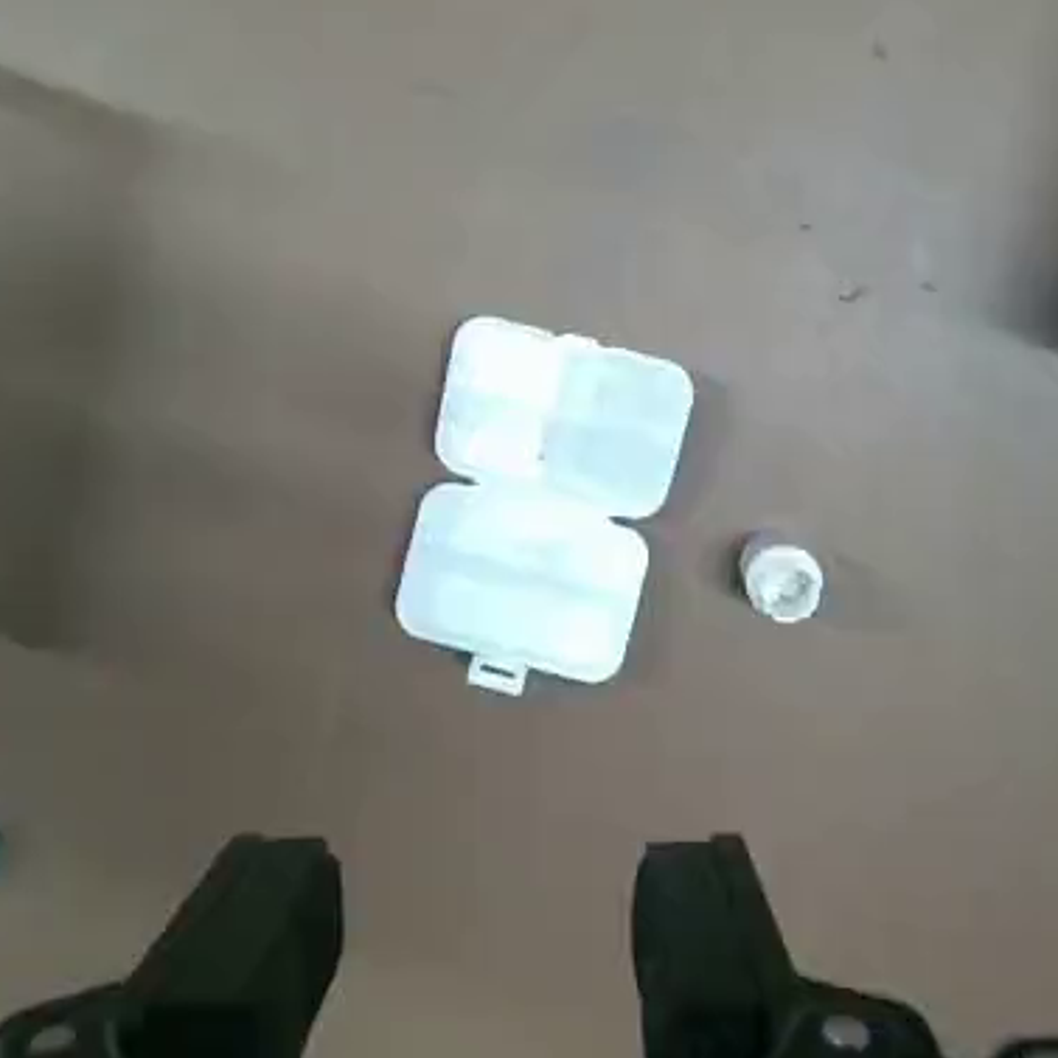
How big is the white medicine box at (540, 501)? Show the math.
Physical span: about 16.4 cm
Edges: (494, 690), (581, 338)
Span in pixels = sqrt((581 - 494)^2 + (690 - 338)^2) = 363 px
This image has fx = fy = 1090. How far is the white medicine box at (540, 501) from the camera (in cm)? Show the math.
Depth = focal length * physical span / span in pixels = 1090 * 16.4 / 363 = 49.2 cm
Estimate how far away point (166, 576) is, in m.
0.54
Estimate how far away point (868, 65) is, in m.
0.47
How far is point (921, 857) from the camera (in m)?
0.54
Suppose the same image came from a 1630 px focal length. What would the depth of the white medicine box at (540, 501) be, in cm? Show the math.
Depth = focal length * physical span / span in pixels = 1630 * 16.4 / 363 = 73.6 cm
